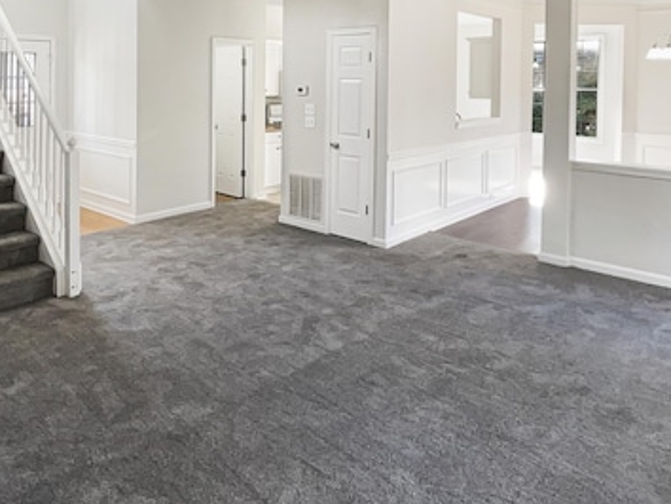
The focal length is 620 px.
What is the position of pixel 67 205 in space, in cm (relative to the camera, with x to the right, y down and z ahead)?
(-195, -34, 427)

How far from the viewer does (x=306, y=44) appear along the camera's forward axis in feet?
20.6

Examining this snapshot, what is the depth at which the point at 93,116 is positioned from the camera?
23.2 ft

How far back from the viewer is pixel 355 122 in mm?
6054

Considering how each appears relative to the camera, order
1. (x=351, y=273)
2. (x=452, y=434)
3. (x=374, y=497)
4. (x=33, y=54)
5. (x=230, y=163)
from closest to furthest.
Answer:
(x=374, y=497) < (x=452, y=434) < (x=351, y=273) < (x=33, y=54) < (x=230, y=163)

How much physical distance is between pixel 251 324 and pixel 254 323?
43mm

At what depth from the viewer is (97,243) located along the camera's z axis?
5817mm

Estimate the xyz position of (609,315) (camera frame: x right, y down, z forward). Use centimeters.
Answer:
(185, 41, 457)

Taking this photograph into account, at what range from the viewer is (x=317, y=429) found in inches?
115

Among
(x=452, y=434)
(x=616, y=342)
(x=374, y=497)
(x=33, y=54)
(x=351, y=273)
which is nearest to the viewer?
(x=374, y=497)

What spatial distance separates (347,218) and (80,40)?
4.03 m

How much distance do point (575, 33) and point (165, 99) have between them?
167 inches

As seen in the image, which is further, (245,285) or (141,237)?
(141,237)

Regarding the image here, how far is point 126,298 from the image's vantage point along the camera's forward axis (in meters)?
4.40

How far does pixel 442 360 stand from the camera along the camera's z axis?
3699 mm

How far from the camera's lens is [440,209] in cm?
698

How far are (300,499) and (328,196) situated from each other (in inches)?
166

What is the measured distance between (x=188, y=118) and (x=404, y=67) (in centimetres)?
268

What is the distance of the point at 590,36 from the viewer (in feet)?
29.0

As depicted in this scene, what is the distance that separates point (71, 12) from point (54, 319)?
4935mm

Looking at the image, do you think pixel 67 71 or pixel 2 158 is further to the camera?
pixel 67 71

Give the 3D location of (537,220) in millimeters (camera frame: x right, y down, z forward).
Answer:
(2310, -402, 7507)

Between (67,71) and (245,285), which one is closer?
(245,285)
